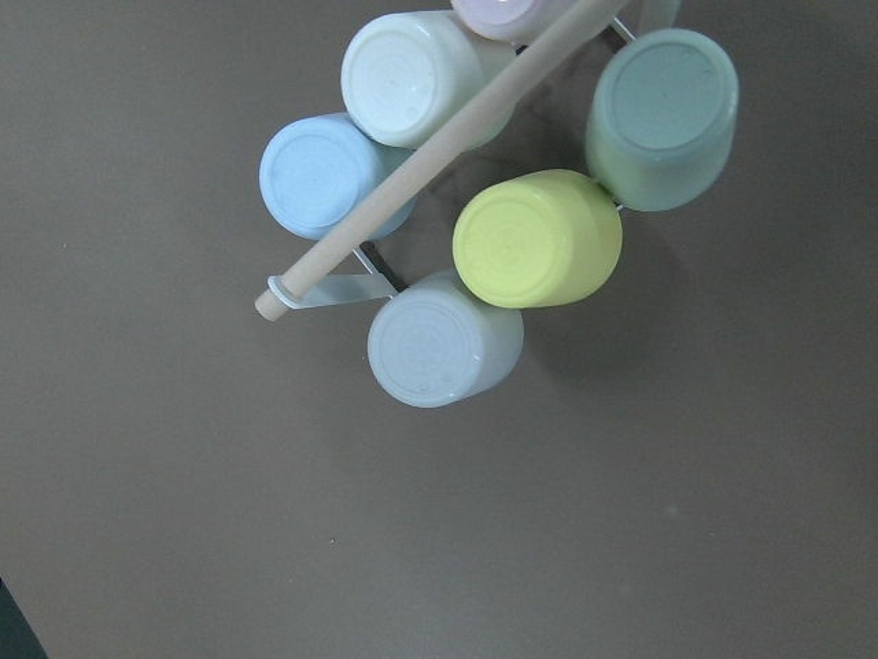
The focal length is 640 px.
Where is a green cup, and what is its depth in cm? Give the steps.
Position in the image: (661, 117)
Edges: (590, 109), (734, 130)
Span in pixels = sqrt((734 - 590)^2 + (130 - 109)^2) = 146 px
True span ≈ 6.0 cm
Distance from the camera = focal length * true span / span in pixels = 640 * 6.0 / 146 = 26.3 cm
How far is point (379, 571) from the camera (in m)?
0.49
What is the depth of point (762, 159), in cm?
40.0
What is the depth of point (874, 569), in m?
0.41
